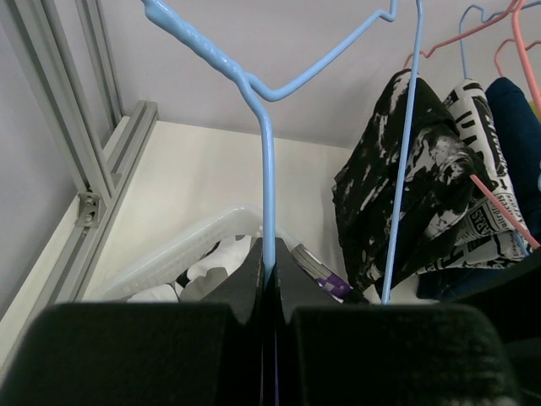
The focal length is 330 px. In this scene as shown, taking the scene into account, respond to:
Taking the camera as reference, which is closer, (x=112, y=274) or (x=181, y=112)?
(x=112, y=274)

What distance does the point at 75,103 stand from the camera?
1.311 ft

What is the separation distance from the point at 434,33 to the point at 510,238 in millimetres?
453

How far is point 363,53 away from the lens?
63.8 cm

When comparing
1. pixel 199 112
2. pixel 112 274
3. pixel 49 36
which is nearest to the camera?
pixel 49 36

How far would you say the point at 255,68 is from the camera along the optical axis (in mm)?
668

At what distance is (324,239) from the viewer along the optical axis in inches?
23.89

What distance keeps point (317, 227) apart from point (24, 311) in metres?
0.471

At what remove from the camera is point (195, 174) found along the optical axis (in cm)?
66.8

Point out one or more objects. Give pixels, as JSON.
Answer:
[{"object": "empty blue hanger", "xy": [267, 168]}]

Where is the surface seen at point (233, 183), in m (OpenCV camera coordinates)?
(-0.080, -0.043, 0.665)

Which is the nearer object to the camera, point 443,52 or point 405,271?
point 405,271

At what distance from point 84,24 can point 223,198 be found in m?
0.394

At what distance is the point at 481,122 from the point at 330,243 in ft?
1.009

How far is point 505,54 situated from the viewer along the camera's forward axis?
0.637 metres

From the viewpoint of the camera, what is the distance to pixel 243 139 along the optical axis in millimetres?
760

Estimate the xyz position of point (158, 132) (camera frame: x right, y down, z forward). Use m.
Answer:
(-0.256, -0.163, 0.733)

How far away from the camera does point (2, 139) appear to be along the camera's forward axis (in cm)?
42.1
